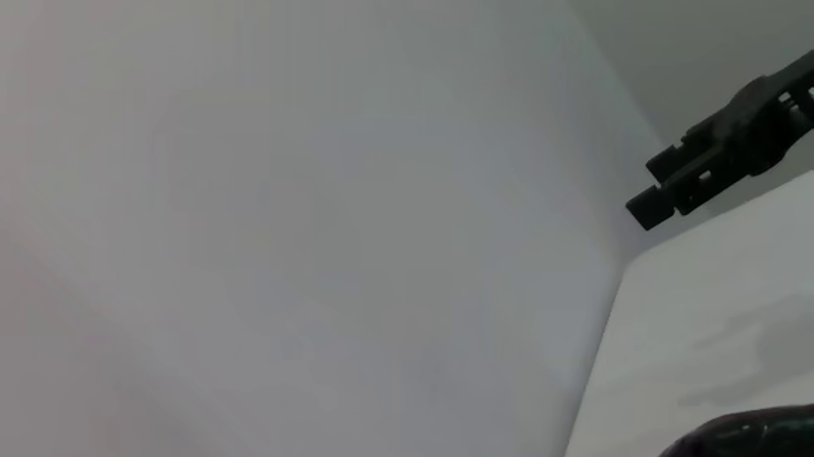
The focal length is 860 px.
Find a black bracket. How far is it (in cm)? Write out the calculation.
Position in the image: (746, 137)
Opposite edges: (711, 118), (754, 174)
Apparent size = √((754 − 711)² + (174 − 118)²) = 71 px
Actual size ≈ 4.2 cm
Depth = focal length × actual size ÷ apparent size = 860 × 4.2 ÷ 71 = 50.9 cm
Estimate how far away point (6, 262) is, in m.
0.349
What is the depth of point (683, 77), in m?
0.864
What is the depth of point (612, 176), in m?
0.874
